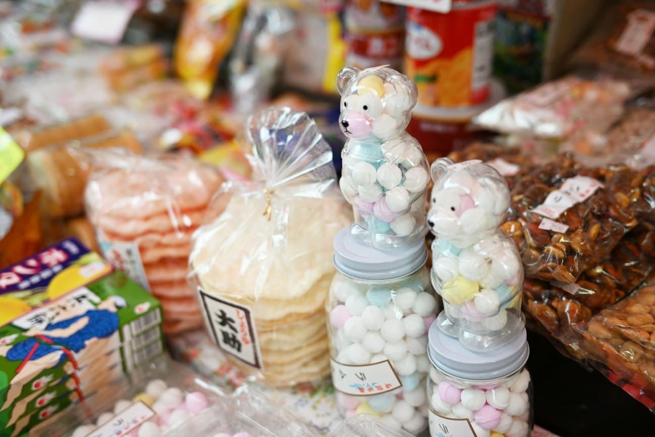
As the crow flies, the clear plastic bear container at pixel (x=474, y=255) to the clear cellophane wrapper at pixel (x=274, y=251) is 0.166 metres.
As the crow flies, pixel (x=553, y=343) to pixel (x=369, y=229) is 0.137 metres.
As the crow flies, pixel (x=200, y=247) to pixel (x=538, y=307) is 0.231 metres.
